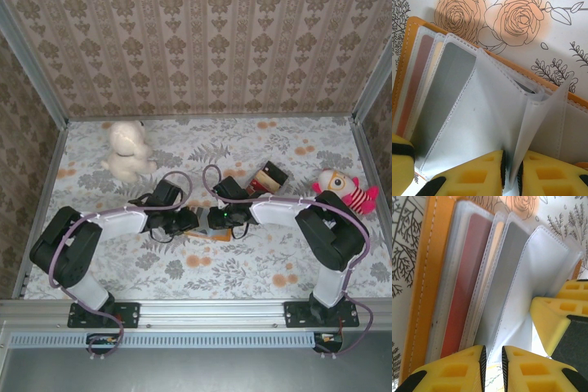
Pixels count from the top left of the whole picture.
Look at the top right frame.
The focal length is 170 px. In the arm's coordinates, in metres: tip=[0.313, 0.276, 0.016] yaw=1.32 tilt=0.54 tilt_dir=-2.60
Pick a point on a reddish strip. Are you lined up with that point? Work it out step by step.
Reddish strip: pixel (414, 90)
Going straight down, the gripper lands at: (512, 157)
Gap right in the image ≈ -0.064 m
Gap up in the image ≈ 0.038 m
Image right, in the arm's axes = (cos(yaw), sin(yaw)) = (cos(1.32), sin(1.32)) = (0.248, 0.969)
Image up, in the arm's axes = (-sin(yaw), cos(yaw)) = (-0.969, 0.248)
Move = gap right × image right + gap up × image up = -0.064 × (0.248, 0.969) + 0.038 × (-0.969, 0.248) = (-0.053, -0.053) m
Goal = tip + move = (0.313, 0.276) + (-0.053, -0.053) = (0.260, 0.223) m
Distance to move = √((-0.053)² + (-0.053)²) = 0.075 m
Lined up (within 0.02 m)? 0.075 ≥ 0.02, so no
